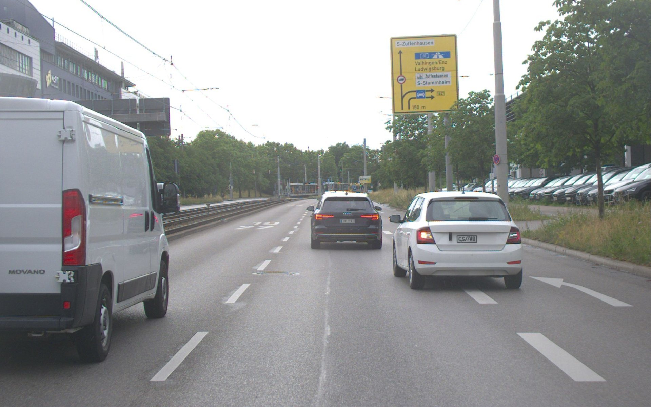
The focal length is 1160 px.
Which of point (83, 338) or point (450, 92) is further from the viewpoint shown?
point (450, 92)

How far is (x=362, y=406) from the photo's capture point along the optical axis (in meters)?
8.14

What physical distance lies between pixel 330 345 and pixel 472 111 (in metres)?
41.9

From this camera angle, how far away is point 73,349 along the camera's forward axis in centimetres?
864

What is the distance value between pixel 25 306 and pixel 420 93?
49.0m

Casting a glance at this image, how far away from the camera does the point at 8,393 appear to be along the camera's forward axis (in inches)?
335

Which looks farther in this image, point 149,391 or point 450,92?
point 450,92

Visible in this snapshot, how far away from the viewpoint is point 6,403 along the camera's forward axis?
8267mm

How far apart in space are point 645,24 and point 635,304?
25.1 feet

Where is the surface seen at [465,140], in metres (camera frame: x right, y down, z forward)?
(6.60, -2.68, 53.79)

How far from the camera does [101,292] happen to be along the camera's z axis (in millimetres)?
9668

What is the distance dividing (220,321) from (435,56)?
44.6 metres

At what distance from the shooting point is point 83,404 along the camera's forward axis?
807cm

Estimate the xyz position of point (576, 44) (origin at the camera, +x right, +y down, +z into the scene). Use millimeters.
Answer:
(6587, -4002, 30226)

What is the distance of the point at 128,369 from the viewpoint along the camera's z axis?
383 inches

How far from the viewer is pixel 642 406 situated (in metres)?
8.09

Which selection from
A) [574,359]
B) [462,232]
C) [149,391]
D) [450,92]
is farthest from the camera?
[450,92]

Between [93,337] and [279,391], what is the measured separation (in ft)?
5.31

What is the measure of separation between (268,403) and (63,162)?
7.45ft

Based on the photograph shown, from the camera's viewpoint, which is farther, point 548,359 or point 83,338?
point 548,359

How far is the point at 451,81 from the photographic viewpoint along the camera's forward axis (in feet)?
185

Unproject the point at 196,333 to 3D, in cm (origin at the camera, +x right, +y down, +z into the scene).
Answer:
(-131, 138, 1200)

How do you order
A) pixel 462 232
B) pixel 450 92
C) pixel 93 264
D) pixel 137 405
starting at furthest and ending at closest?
pixel 450 92 > pixel 462 232 > pixel 93 264 > pixel 137 405
